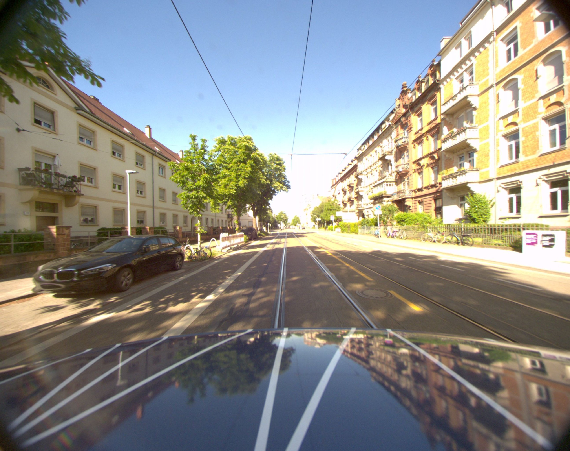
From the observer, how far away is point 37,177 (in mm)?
11585

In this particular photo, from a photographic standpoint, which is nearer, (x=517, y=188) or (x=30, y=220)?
(x=30, y=220)

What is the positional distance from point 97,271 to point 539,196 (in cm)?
2332

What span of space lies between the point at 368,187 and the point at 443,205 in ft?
68.3

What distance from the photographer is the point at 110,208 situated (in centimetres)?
1712

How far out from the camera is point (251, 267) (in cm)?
841

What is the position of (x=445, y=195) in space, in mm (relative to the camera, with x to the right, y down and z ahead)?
(16841, -3378, 21118)

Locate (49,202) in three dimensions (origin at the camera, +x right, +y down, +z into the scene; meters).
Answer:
(-15.05, -1.62, 12.74)

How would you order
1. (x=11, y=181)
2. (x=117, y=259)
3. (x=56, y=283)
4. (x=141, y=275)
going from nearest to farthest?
(x=56, y=283) → (x=117, y=259) → (x=141, y=275) → (x=11, y=181)

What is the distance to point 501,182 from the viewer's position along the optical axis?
15.7 meters

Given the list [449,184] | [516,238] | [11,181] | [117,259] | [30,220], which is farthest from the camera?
[449,184]

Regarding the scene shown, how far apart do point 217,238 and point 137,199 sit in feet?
30.2

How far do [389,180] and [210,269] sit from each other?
30405 mm

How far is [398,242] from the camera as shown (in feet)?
53.3

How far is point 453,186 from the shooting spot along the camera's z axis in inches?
778

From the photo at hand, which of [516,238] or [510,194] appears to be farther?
[510,194]

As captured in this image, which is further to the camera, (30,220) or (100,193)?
(100,193)

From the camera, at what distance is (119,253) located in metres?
5.82

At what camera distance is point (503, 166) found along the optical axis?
15483 mm

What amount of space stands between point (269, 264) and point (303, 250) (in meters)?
4.80

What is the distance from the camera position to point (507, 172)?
1528 centimetres

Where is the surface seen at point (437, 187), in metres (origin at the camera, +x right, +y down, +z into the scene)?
(16.87, -4.52, 22.32)

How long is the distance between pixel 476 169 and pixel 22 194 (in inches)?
1270
